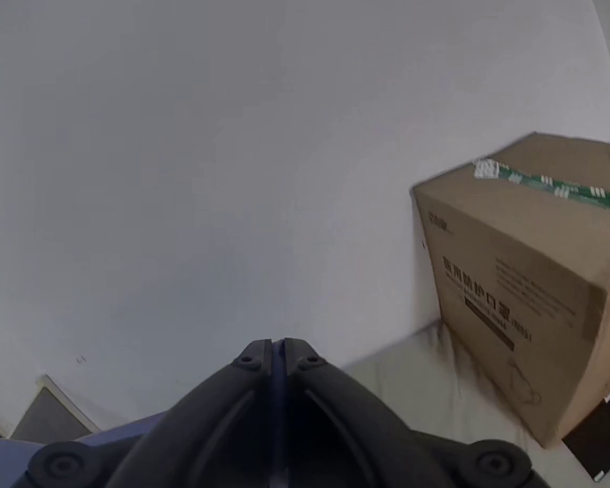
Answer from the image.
How much distance separates the camera from point (532, 203)?
Answer: Somewhere near 507 mm.
At what distance from the camera does point (359, 257) appear?
Answer: The depth is 871 mm.
Work out how far point (439, 324) is from the camera's viewpoint.
Answer: Maybe 981 mm.
Tell me the distance between the camera and point (16, 297).
Answer: Close to 732 mm.
Work out how far point (116, 190) is from the camera's viewpoint.
Answer: 689 mm from the camera.
I want to know how far point (420, 69) is from the camera.
Answer: Depth: 696 mm.
I need to know if point (59, 192) is closer than 1100 mm to the camera. Yes or no?
Answer: yes
How far is point (116, 190) from point (16, 297)?
Answer: Best guess: 633 mm.
